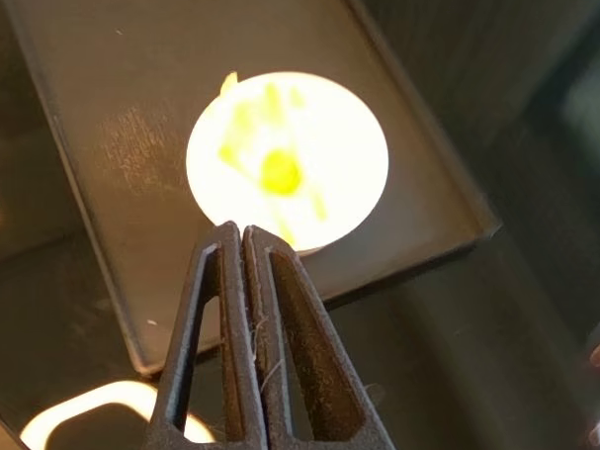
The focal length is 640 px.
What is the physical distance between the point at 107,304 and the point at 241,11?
242mm

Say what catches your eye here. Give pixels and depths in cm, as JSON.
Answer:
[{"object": "dish", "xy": [338, 135], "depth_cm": 41.4}]

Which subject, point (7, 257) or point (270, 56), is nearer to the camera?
point (7, 257)

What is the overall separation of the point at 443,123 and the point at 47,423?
0.332m

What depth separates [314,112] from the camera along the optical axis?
0.416 meters

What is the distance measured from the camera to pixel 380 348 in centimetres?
40.0

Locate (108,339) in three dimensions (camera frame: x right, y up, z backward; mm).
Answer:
(-122, -72, -384)

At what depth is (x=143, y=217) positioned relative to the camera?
1.365 ft

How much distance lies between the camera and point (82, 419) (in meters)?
0.364

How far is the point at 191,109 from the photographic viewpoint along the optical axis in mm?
448

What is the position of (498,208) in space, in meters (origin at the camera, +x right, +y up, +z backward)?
(0.127, 0.010, -0.445)

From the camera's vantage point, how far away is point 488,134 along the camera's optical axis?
1.530 feet

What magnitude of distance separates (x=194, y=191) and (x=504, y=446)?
0.239 m

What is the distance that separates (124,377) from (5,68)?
9.95 inches

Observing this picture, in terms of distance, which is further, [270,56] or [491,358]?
[270,56]

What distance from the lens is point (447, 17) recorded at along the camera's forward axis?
1.648 feet

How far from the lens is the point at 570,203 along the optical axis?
45.0 cm
